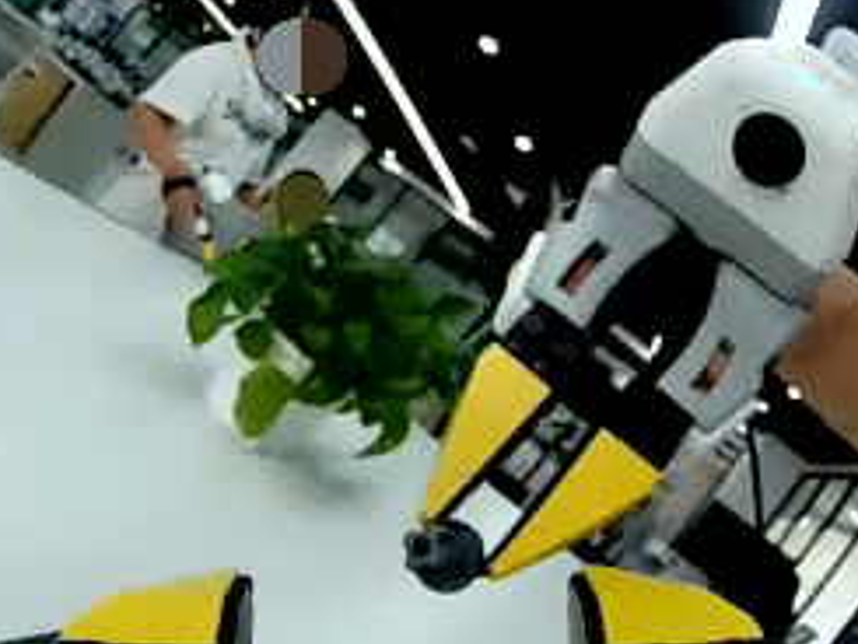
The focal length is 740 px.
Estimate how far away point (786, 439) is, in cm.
606.1
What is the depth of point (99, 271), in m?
1.04
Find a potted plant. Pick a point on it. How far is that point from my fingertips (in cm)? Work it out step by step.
Where the fingertips would meet: pixel (418, 611), depth ≈ 11.6 cm
Potted plant: pixel (344, 337), depth ≈ 82.3 cm
Ahead = object depth - fingertip depth = 82.3 - 11.6 = 70.7 cm
Right of the fingertips ≈ -6.2 cm
Down from the fingertips ≈ 2.4 cm
Total distance = √(ahead² + right² + down²) = √(70.7² + (-6.2)² + 2.4²) = 71.0 cm
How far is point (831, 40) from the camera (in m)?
0.22
